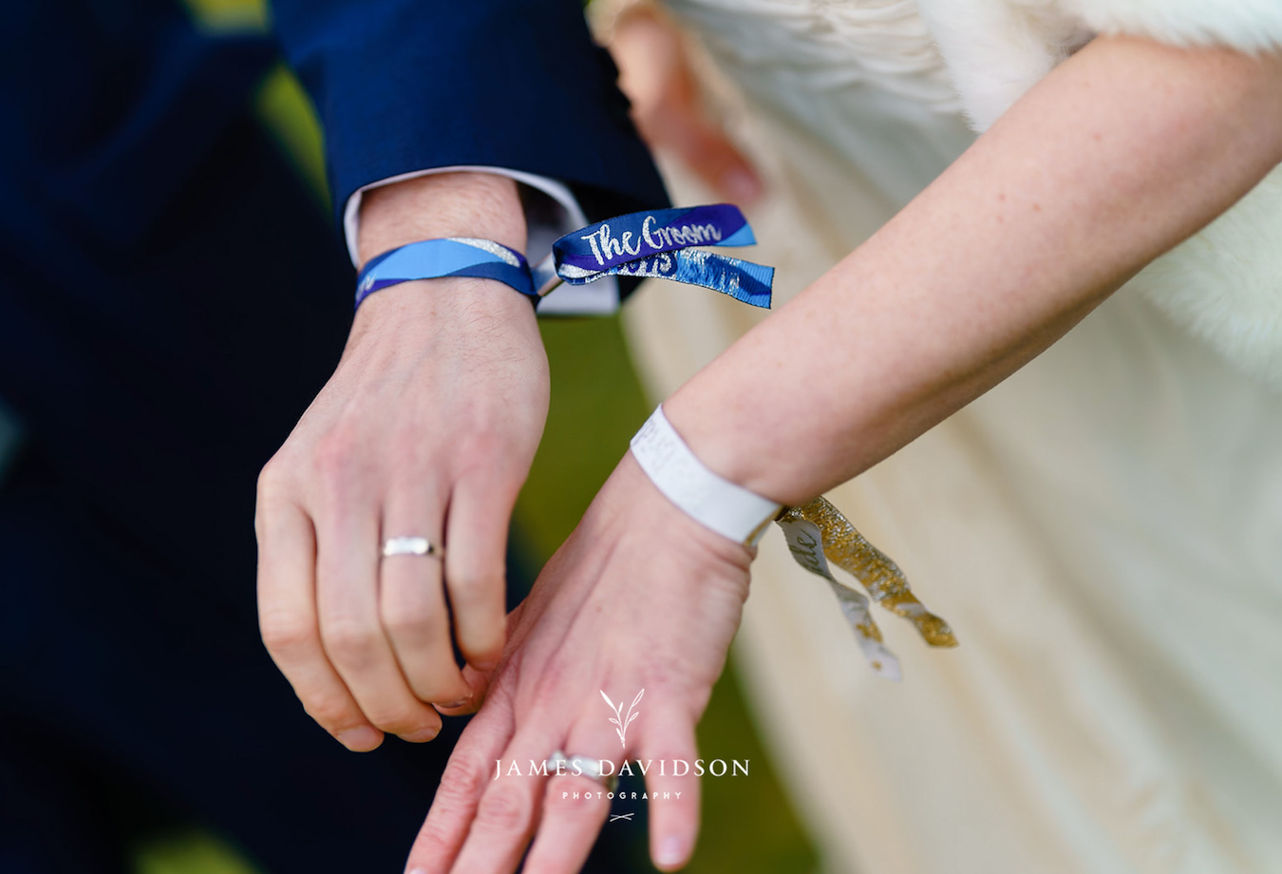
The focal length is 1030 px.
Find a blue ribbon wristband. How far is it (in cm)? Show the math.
Pixel: (595, 258)
Opposite edges: (356, 277), (772, 270)
Span in the image = √((772 − 356)² + (277 − 270)²) = 416 px
Physical span ≈ 14.6 cm
Distance = focal length × physical span ÷ span in the image = 1030 × 14.6 ÷ 416 = 36.1 cm
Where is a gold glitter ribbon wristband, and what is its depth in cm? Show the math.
Pixel: (801, 533)
Opposite edges: (636, 435), (954, 646)
Span in the image = √((954 − 636)² + (646 − 435)²) = 382 px
Physical span ≈ 12.7 cm
Distance = focal length × physical span ÷ span in the image = 1030 × 12.7 ÷ 382 = 34.2 cm
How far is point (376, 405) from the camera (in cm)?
32.4
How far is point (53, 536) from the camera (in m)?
0.41
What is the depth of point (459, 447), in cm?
31.6
